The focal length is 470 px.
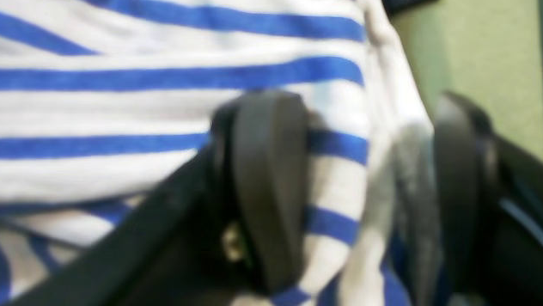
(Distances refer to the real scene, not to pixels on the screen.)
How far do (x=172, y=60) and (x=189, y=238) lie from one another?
0.169 ft

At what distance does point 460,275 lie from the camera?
0.275 ft

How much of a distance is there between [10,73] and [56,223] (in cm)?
3.7

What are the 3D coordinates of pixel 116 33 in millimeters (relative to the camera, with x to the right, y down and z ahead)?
(-39, -31, 134)

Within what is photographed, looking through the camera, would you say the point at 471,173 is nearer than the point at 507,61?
Yes

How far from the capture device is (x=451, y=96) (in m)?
0.093

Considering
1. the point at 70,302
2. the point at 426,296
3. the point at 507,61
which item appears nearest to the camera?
the point at 70,302

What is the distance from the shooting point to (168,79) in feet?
0.383

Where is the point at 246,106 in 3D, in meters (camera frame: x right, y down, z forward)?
(-0.004, -0.009, 0.090)

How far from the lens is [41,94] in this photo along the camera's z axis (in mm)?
123

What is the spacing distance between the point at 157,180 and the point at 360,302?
0.053 m

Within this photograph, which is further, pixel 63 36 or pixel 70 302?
pixel 63 36

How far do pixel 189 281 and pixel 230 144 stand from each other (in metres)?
0.025

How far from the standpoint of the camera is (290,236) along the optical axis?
0.089 meters

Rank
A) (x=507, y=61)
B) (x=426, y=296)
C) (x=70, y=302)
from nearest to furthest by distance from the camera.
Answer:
(x=70, y=302)
(x=426, y=296)
(x=507, y=61)

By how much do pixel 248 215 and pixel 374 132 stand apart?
3.6cm

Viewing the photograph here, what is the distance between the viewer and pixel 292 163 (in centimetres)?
9.2

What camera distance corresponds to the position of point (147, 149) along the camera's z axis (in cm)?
11.5

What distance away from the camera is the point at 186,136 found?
0.115 meters

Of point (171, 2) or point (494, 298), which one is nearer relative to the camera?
point (494, 298)

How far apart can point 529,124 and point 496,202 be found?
51 mm

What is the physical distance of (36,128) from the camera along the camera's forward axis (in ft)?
0.399

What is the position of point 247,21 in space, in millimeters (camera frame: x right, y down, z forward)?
(-5, -34, 127)
